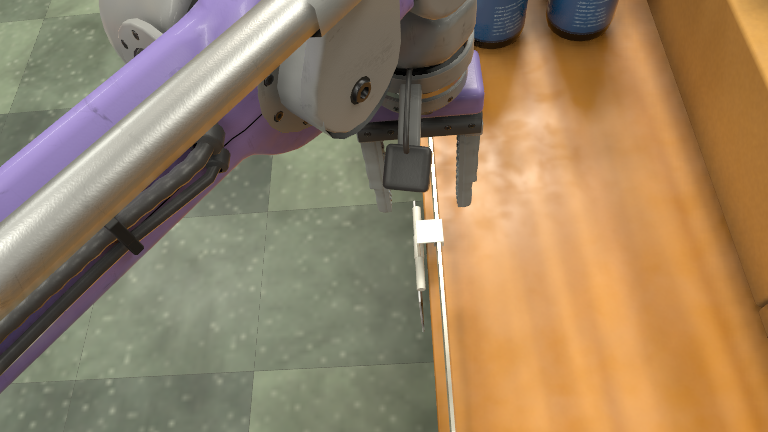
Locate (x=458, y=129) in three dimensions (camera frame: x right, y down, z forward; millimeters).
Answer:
(48, -56, 386)

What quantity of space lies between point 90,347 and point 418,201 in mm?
895

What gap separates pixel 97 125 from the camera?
181 mm

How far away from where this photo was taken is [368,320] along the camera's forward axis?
1.43 m

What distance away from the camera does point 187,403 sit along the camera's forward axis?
53.95 inches

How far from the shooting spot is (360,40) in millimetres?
199

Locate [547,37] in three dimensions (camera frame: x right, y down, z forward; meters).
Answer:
(0.191, -0.209, 0.698)

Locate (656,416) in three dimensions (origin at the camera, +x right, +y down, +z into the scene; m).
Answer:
(0.220, 0.162, 0.481)

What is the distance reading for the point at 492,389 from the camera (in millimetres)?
504

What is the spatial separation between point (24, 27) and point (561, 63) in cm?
209.4

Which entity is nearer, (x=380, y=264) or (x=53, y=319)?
(x=53, y=319)

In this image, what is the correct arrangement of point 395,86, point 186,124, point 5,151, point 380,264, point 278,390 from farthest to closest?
point 5,151 → point 380,264 → point 278,390 → point 395,86 → point 186,124

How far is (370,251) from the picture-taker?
152.0 centimetres

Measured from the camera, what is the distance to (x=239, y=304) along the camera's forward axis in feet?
4.86

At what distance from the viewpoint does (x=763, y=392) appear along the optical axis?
482 mm

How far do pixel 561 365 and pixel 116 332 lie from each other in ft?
4.18

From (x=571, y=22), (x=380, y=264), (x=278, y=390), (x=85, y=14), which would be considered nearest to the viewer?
(x=571, y=22)

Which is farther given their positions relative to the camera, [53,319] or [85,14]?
[85,14]

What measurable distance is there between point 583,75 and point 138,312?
1247mm

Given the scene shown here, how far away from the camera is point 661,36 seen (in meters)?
0.67

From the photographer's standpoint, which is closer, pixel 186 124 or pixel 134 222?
pixel 186 124

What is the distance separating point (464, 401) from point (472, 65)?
282mm

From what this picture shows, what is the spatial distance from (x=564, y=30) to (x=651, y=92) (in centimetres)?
11.9
